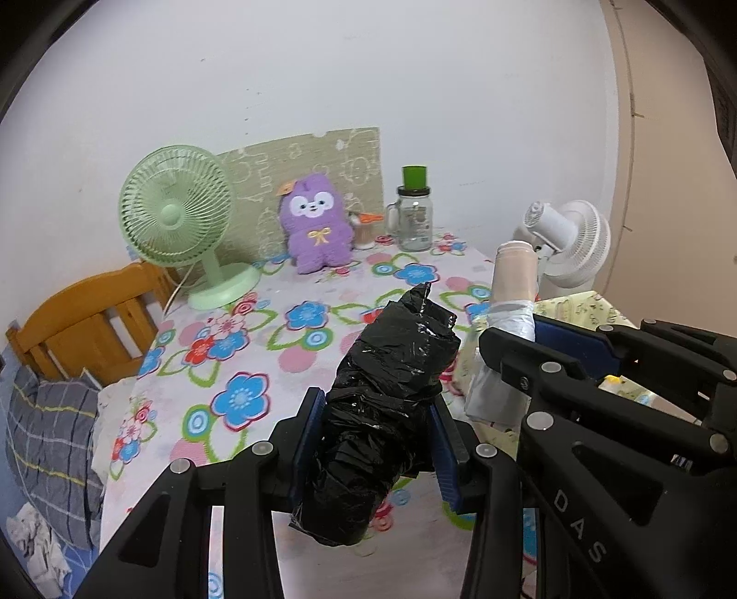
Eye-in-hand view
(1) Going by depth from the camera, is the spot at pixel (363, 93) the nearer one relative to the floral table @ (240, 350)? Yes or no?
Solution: no
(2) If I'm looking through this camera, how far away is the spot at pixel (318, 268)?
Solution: 22.3 inches
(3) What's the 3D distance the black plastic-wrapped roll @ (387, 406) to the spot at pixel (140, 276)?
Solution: 29.0 inches
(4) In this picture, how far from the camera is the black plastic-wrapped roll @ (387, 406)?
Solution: 3.7 inches
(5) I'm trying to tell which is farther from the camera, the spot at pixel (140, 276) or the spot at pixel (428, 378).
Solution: the spot at pixel (140, 276)
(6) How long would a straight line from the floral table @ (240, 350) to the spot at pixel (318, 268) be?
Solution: 9.8 inches
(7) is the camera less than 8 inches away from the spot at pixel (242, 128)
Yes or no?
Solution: no
